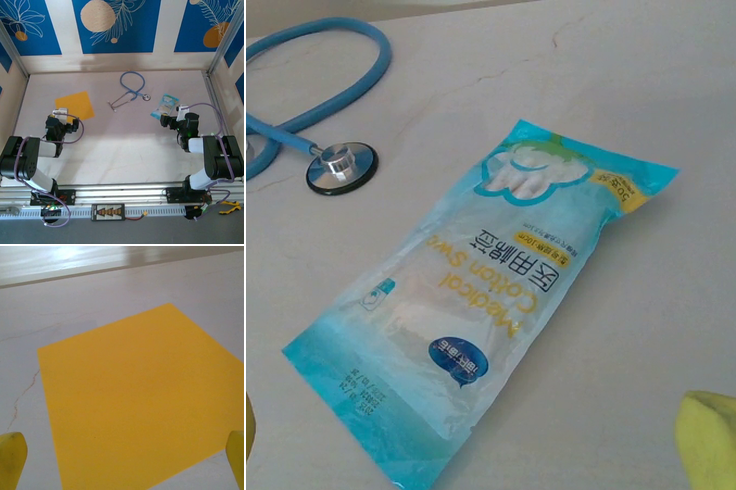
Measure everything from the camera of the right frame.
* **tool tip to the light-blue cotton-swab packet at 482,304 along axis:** 0.08 meters
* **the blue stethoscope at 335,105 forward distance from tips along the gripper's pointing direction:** 0.25 meters
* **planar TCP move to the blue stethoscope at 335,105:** Left by 0.09 meters, up by 0.03 meters
